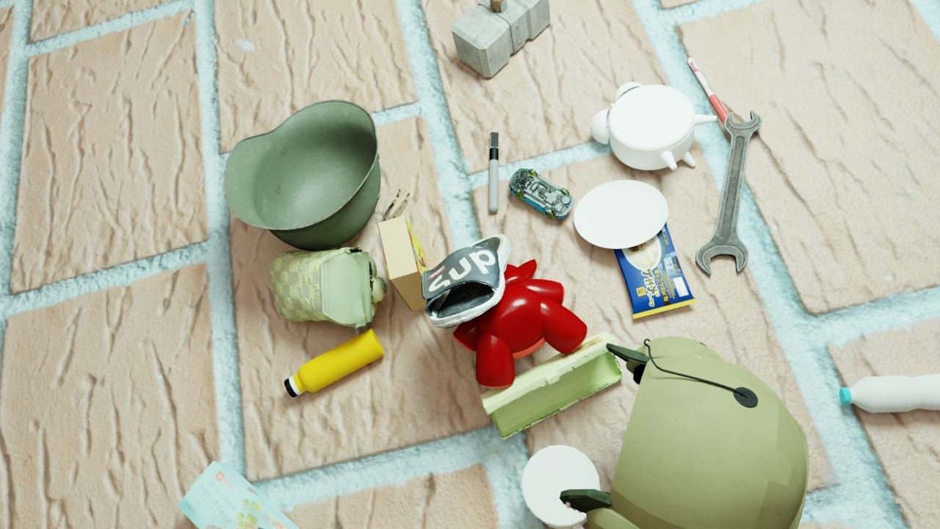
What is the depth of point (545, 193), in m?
1.011
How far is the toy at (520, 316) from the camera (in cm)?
91.2
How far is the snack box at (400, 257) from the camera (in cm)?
96.3
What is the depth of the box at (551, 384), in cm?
87.0
